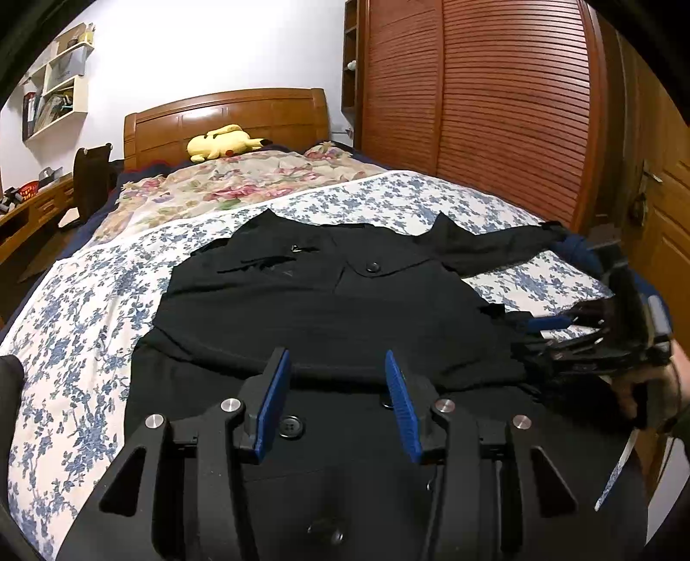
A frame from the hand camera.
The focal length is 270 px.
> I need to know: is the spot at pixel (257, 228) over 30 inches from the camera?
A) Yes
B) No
B) No
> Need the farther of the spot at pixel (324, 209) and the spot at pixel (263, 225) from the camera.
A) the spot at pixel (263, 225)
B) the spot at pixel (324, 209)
B) the spot at pixel (324, 209)
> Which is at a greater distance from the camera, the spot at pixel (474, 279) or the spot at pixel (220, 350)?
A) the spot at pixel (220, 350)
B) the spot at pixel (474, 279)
B) the spot at pixel (474, 279)
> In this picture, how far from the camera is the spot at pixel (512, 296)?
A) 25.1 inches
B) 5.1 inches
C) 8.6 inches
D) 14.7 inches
D) 14.7 inches
